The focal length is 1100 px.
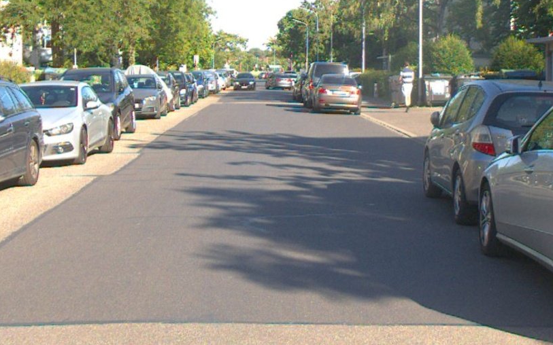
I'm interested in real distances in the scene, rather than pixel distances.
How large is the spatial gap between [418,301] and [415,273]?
3.69 feet

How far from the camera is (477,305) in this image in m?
7.54

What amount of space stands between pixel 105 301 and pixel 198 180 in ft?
27.1

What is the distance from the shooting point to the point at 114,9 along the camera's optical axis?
59967 mm

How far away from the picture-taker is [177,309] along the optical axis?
290 inches

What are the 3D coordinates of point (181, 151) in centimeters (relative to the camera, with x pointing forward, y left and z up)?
(2157, 185, 39)

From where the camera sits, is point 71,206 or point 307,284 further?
point 71,206

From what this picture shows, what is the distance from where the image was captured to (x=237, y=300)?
7.56 m

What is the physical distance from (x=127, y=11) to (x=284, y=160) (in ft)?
174

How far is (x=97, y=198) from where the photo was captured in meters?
13.8

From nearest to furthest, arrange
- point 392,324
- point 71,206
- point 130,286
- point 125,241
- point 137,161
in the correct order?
point 392,324, point 130,286, point 125,241, point 71,206, point 137,161

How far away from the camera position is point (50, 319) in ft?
23.2

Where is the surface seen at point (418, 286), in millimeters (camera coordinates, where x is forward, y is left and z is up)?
(8217, -1050, -798)

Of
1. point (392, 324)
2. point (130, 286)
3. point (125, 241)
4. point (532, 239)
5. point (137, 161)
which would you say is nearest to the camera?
point (392, 324)

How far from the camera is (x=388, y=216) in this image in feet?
40.1

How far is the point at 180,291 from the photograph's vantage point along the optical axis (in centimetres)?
780

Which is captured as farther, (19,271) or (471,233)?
(471,233)

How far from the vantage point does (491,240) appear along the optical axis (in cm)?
974

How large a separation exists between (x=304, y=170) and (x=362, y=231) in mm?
6829

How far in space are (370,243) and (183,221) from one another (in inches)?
87.4

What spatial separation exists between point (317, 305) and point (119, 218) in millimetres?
4759

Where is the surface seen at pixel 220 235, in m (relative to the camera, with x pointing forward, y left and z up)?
(10.40, 0.53, -0.57)

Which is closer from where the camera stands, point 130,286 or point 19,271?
point 130,286
